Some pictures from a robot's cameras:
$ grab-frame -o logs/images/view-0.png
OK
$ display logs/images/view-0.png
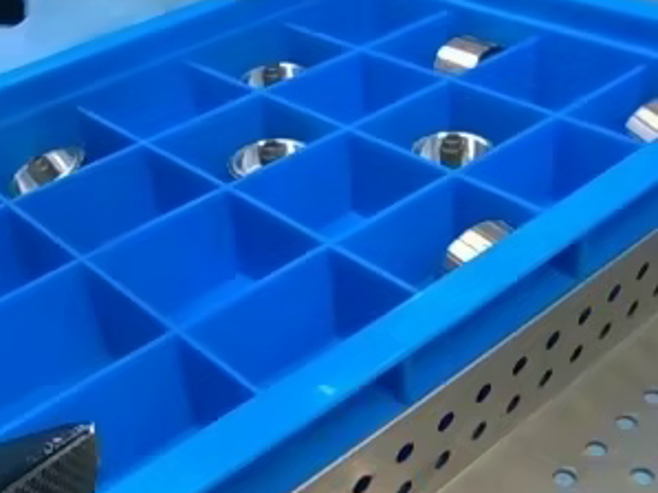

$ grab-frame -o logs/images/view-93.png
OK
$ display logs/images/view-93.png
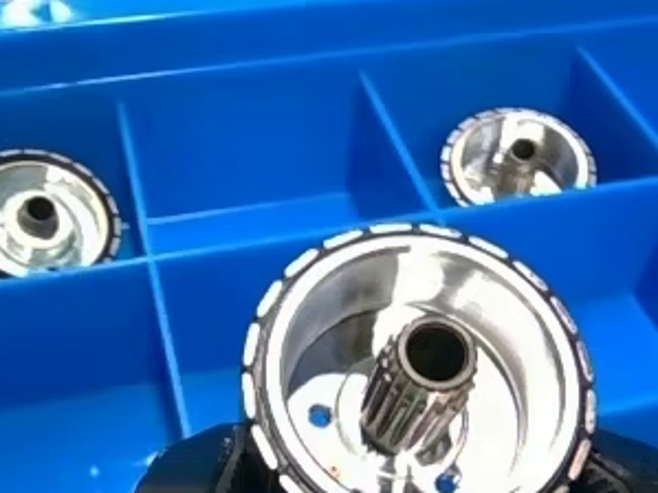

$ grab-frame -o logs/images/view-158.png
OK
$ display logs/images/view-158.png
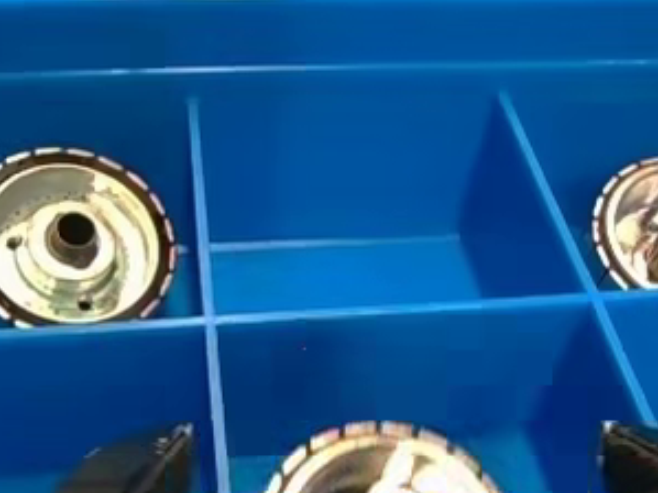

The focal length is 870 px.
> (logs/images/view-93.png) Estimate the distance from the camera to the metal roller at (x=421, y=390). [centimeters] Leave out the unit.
8.5
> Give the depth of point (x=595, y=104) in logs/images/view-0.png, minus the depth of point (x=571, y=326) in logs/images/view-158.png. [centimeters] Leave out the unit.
20.4
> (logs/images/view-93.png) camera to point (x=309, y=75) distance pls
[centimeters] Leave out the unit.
19.3
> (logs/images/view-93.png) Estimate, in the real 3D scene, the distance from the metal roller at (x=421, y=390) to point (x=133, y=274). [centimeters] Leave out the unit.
8.2
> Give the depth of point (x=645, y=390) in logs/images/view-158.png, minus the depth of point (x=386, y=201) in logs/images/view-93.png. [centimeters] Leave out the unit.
-3.5
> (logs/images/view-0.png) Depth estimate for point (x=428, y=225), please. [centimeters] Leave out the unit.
30.3
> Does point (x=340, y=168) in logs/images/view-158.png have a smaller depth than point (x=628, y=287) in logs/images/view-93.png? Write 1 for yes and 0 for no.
1
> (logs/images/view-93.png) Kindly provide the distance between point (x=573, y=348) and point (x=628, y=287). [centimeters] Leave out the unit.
11.4
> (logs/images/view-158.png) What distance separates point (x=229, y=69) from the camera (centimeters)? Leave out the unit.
15.5
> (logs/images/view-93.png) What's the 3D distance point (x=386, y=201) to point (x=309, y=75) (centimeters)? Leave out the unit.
3.2
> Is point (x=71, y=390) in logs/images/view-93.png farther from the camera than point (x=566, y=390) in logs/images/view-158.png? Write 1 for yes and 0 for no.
1
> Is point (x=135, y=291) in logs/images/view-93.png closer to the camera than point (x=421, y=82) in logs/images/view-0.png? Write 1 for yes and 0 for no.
1
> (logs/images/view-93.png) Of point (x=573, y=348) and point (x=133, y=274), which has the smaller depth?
point (x=573, y=348)
